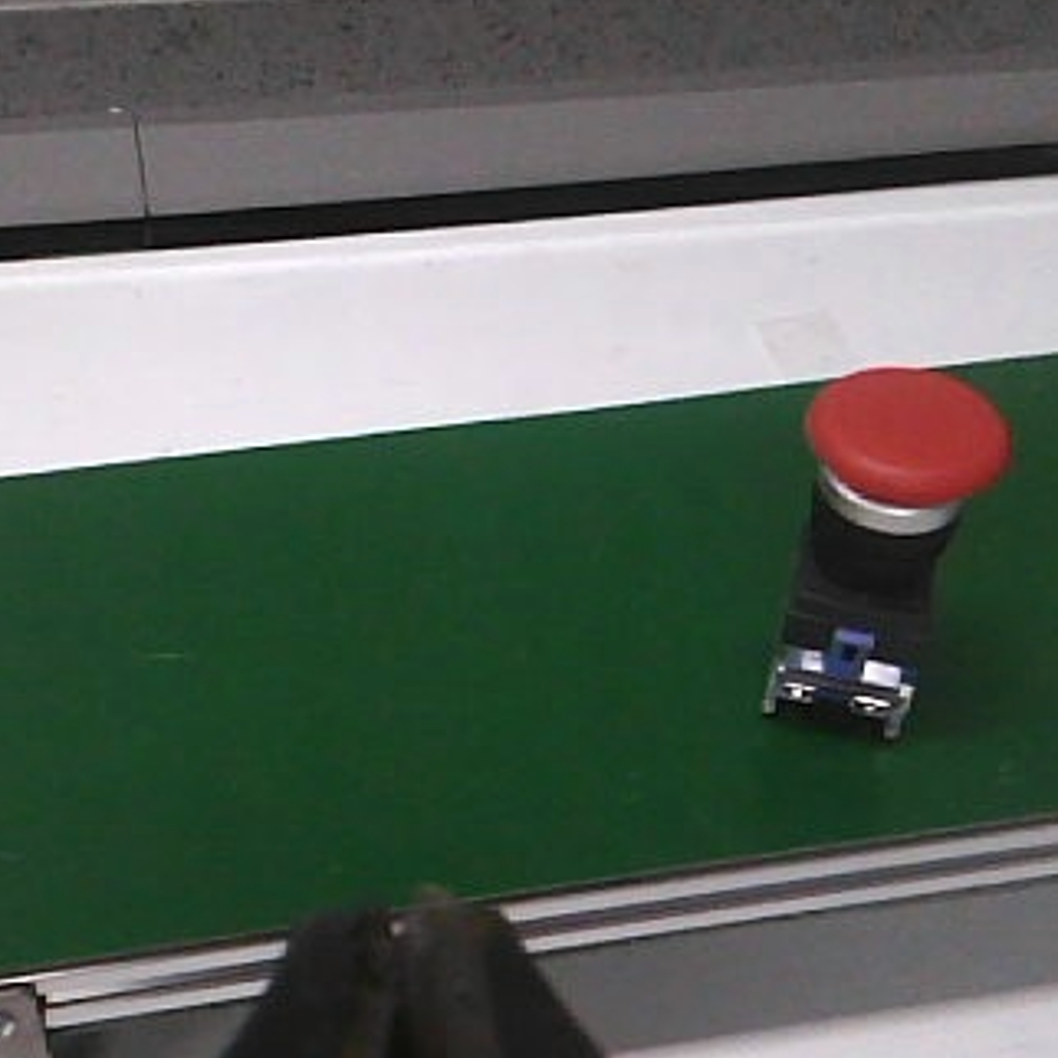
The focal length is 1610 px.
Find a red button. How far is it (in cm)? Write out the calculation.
Location: (908, 438)
Endpoints: (809, 437), (1010, 437)
Size in the image = 1010 − 809 = 201 px
True size ≈ 3.8 cm
Depth = focal length × true size / size in the image = 1610 × 3.8 / 201 = 30.4 cm
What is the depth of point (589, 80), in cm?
58.4
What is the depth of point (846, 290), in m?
0.594
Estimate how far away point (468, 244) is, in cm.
61.3
